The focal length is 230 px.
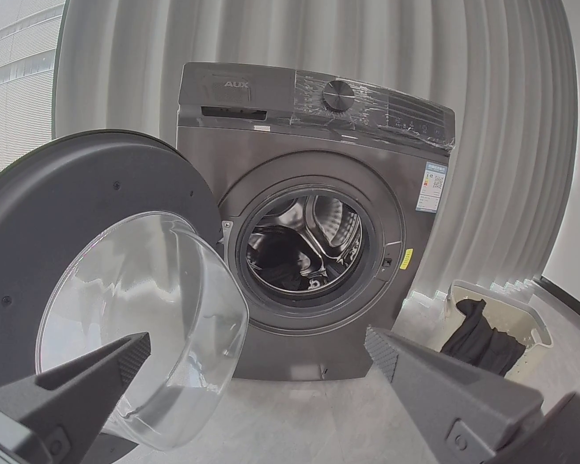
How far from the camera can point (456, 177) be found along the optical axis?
103.2 centimetres

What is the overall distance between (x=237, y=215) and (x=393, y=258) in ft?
1.243

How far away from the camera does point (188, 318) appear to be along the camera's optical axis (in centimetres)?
29.4

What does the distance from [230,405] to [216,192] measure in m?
0.602

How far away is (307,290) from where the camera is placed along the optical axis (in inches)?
25.14

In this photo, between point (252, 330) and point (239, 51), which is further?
point (239, 51)

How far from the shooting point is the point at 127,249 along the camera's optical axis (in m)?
0.189

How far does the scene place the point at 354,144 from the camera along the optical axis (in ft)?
1.392

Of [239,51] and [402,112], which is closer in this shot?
[402,112]

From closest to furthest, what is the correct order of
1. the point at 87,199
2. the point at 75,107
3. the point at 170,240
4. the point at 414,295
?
the point at 87,199 → the point at 170,240 → the point at 75,107 → the point at 414,295

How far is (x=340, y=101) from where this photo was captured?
37.7 cm

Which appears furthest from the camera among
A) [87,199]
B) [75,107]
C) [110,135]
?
[75,107]

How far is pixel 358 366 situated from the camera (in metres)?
0.681

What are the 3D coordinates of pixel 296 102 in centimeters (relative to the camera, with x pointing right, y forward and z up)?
(1.7, 37.7, 23.1)

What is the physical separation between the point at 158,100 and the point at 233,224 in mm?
568

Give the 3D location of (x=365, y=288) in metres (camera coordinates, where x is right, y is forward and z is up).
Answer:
(0.192, 0.570, -0.143)

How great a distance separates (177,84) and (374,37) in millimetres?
772

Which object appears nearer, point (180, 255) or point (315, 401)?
point (180, 255)

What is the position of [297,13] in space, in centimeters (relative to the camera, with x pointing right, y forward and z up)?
(6.2, 66.4, 82.9)

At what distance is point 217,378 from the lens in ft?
0.966

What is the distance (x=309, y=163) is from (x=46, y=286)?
0.431 metres

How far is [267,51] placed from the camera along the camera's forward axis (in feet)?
2.241

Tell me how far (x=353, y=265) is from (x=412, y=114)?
1.276 ft
